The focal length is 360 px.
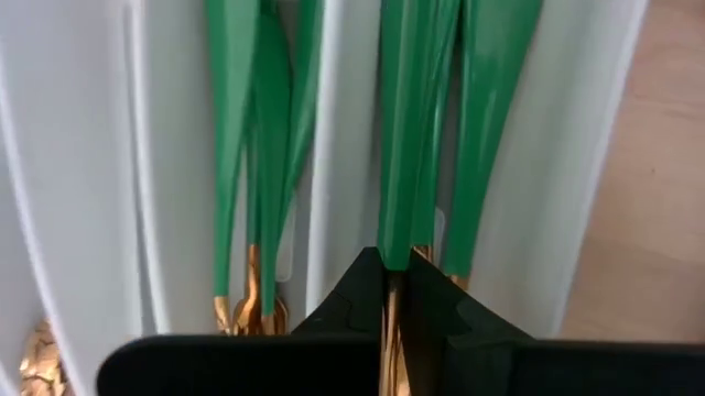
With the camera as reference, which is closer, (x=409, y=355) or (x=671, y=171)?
(x=409, y=355)

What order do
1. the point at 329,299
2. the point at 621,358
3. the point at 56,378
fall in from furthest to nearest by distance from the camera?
the point at 56,378
the point at 329,299
the point at 621,358

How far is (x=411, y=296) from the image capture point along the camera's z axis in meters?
0.08

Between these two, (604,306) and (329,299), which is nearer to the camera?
(329,299)

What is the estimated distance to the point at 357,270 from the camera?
0.285 feet

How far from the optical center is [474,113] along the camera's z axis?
0.354 ft

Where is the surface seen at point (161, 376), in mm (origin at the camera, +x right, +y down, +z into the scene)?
(-19, 18, 35)

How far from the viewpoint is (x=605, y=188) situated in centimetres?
11.4

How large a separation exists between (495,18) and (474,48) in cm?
1.0

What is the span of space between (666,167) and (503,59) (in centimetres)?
6.0

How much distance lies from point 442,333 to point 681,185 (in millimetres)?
100

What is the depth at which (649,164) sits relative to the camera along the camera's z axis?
0.11m

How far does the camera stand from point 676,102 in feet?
0.34

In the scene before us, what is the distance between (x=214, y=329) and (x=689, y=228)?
0.567ft

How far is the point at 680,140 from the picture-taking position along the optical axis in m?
0.11

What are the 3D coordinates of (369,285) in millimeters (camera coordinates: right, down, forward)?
(3, 19, 78)

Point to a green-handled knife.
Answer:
(399, 143)

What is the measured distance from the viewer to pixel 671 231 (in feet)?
0.36
